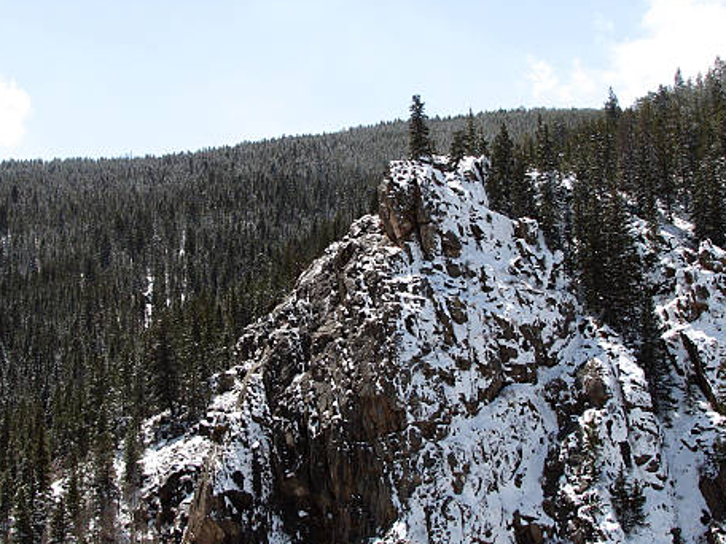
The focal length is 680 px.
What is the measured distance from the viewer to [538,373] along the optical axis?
6507 cm

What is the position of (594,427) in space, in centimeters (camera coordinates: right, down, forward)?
(1980, 1329, 5891)

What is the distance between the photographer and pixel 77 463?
76.8 metres

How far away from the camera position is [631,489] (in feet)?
182

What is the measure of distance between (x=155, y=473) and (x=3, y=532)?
17.9 metres

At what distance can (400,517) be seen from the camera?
55843 mm

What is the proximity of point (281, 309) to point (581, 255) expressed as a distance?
33.6 metres

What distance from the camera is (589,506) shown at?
54553mm

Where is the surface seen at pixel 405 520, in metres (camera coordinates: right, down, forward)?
(3.40, 20.16, 55.47)

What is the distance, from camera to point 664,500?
55.8 metres

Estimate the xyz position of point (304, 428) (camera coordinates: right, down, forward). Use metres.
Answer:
(-5.42, 14.62, 63.69)

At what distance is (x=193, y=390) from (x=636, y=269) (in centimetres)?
5107

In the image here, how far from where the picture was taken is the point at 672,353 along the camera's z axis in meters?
67.8

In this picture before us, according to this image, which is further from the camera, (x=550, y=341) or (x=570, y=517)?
(x=550, y=341)

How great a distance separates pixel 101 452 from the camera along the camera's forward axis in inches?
2861

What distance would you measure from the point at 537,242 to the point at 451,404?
23.3 metres

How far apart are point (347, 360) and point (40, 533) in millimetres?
36626

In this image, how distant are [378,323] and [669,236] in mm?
37667

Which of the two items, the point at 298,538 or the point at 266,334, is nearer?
the point at 298,538

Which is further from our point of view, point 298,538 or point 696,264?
point 696,264

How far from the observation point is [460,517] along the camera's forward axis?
5558cm
